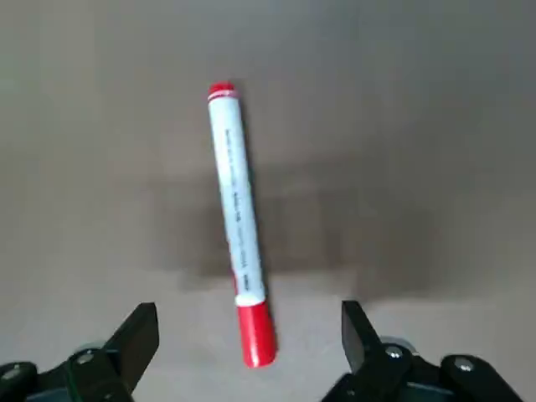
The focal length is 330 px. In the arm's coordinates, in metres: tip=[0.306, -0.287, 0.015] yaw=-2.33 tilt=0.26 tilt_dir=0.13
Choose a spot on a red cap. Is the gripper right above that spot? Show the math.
Red cap: pixel (255, 336)
Spot straight below the gripper: (252, 315)
Error right in the image ~ 0.002 m
Error up in the image ~ -0.011 m
Image right, in the arm's axes = (cos(yaw), sin(yaw)) = (cos(-2.33), sin(-2.33)) = (-0.688, -0.725)
Image up, in the arm's axes = (-sin(yaw), cos(yaw)) = (0.725, -0.688)
Move = error right * image right + error up * image up = 0.002 * (-0.688, -0.725) + (-0.011) * (0.725, -0.688) = (-0.009, 0.006) m
New position = tip + move = (0.306, -0.287) + (-0.009, 0.006) = (0.297, -0.281) m
Distance to move = sqrt((-0.009)**2 + 0.006**2) = 0.011 m
Lined up (within 0.02 m)? 0.011 < 0.02, so yes
